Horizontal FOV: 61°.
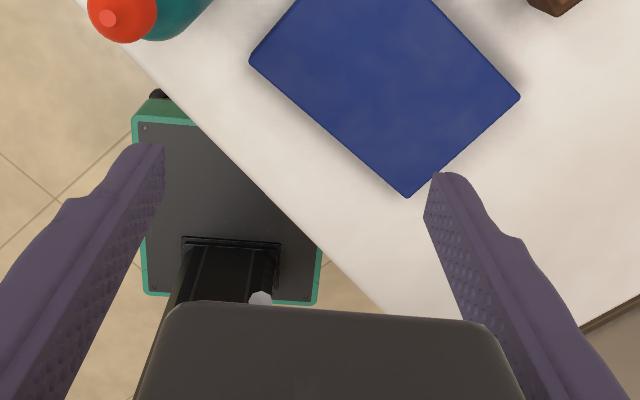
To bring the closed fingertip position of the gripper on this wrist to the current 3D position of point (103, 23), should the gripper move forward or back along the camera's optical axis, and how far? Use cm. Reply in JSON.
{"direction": "forward", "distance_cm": 9.2}

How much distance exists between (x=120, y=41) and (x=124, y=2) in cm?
2.3

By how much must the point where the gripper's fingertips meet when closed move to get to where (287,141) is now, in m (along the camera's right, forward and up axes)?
(-0.025, 0.357, 0.051)

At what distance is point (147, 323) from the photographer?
5.217 feet

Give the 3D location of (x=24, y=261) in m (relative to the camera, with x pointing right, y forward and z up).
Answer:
(-0.056, 0.103, -0.012)

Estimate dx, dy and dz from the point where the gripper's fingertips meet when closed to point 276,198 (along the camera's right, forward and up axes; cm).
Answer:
(-3.8, 38.7, -0.4)

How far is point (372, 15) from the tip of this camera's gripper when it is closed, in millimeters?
314

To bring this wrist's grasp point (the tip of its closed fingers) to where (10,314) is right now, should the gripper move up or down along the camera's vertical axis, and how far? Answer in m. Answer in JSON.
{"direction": "down", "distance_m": 0.024}

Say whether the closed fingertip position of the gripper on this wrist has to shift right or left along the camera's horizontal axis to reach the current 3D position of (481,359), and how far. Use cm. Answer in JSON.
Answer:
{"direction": "right", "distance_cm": 2.0}

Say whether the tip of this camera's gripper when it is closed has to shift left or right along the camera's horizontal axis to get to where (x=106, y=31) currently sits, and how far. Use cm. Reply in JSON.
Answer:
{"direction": "left", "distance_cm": 10.0}

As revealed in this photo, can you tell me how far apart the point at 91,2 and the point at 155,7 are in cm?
3.1

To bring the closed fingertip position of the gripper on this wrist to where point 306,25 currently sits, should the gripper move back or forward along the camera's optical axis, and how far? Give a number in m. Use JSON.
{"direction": "forward", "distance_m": 0.277}

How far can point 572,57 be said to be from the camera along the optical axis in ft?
1.61

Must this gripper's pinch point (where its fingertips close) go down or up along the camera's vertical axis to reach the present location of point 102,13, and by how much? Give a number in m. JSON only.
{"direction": "up", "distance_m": 0.083}

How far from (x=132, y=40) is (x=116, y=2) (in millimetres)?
22

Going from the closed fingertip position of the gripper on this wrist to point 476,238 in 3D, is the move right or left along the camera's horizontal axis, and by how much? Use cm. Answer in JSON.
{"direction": "right", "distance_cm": 4.5}

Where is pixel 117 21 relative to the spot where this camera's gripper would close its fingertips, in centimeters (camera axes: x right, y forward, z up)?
(-9.1, 9.3, 8.0)

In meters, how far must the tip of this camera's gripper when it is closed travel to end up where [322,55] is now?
0.31

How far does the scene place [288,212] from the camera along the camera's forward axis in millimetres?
564

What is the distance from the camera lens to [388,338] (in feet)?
0.16
